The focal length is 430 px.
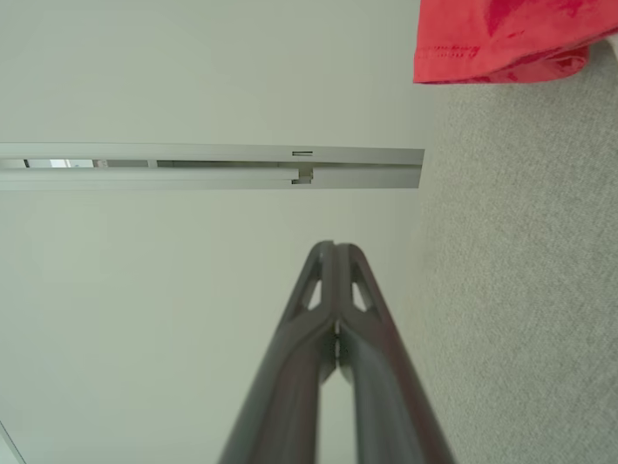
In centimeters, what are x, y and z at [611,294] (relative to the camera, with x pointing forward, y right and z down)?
(16.5, 11.9, 2.5)

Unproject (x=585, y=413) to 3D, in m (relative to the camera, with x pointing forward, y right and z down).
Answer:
(0.182, 0.119, 0.078)

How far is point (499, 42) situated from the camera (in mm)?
166

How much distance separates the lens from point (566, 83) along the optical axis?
0.606ft

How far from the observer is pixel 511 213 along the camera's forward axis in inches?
9.21

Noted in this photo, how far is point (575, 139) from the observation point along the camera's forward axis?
0.593 feet

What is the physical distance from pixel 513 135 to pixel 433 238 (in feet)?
0.47

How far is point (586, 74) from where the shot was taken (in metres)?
0.17

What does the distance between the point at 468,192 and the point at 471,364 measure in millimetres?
116

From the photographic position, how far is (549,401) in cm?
20.7

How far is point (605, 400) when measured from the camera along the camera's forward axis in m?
0.17

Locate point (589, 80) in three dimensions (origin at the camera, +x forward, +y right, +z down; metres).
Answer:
(0.170, 0.116, -0.062)

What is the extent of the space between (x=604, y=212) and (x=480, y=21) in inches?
3.67

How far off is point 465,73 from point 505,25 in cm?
2.6

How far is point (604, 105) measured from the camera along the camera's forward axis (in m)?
0.16

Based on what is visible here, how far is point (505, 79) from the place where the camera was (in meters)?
0.20
